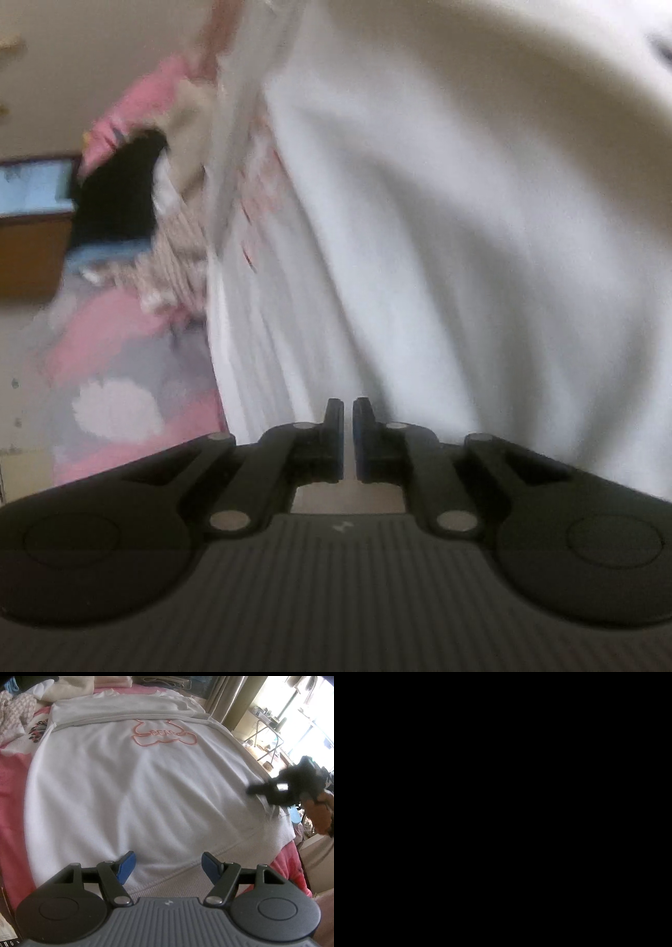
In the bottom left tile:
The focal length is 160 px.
Operator: How far into the scene is the surface at (97, 716), counting from the camera, in inches? Return JSON.
Robot: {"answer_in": 10.6}
Operator: How far into the scene is the surface at (269, 849), counting from the camera, in inches? Return JSON.
Robot: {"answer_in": 8.8}
Operator: How far into the scene is the surface at (227, 742), counting from the camera, in inches? Return JSON.
Robot: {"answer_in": 14.7}
Operator: How far into the scene is the surface at (117, 880), counting from the camera, in inches? Return JSON.
Robot: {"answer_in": 3.0}
Operator: How far into the scene is the surface at (109, 758), counting from the camera, in inches? Return JSON.
Robot: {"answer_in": 8.8}
Operator: How far into the scene is the surface at (128, 766), counting from the camera, in inches? Return JSON.
Robot: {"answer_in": 8.8}
